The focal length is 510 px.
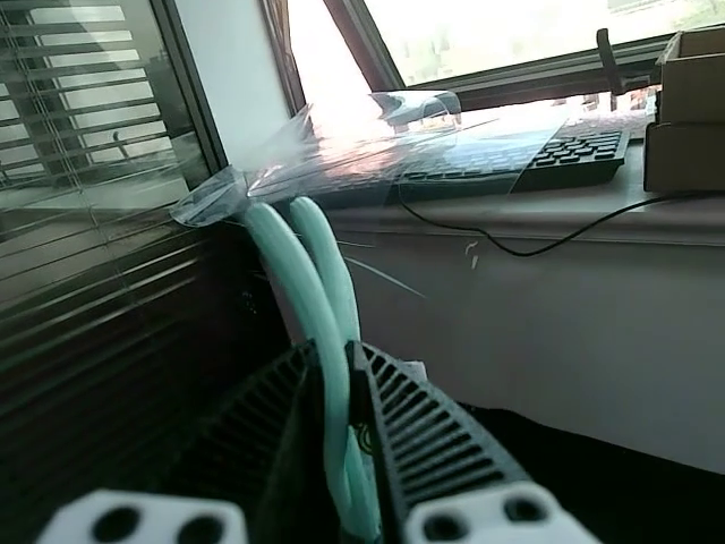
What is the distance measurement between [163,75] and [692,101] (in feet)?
1.801

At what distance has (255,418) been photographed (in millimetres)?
103

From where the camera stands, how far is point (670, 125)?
0.335 m

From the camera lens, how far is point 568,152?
1.455 feet

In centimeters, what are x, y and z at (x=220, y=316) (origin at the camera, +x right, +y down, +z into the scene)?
(-19.2, 7.2, 71.0)

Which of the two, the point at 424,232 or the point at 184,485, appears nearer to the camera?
the point at 184,485

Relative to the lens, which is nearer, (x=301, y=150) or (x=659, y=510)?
(x=659, y=510)

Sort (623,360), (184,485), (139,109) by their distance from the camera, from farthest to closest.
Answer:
(139,109) > (623,360) > (184,485)

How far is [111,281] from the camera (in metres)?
0.614

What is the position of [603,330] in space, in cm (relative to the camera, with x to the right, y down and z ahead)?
(20.9, 5.6, 44.2)

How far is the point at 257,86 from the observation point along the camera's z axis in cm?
67.7

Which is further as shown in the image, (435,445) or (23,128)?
(23,128)

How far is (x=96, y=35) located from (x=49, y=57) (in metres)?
0.058

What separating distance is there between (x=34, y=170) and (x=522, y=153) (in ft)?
1.635

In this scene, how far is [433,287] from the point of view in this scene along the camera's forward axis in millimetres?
540

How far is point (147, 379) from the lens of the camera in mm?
651

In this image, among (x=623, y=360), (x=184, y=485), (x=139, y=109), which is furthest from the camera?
(x=139, y=109)

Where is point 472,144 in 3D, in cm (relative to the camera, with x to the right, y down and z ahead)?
(11.8, -12.5, 53.3)

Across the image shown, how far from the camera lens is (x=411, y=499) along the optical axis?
8.2 centimetres

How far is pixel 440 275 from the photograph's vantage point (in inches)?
20.65

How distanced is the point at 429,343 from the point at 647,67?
435 millimetres

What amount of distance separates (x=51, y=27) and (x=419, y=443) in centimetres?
62.0

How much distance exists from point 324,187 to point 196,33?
0.878 ft
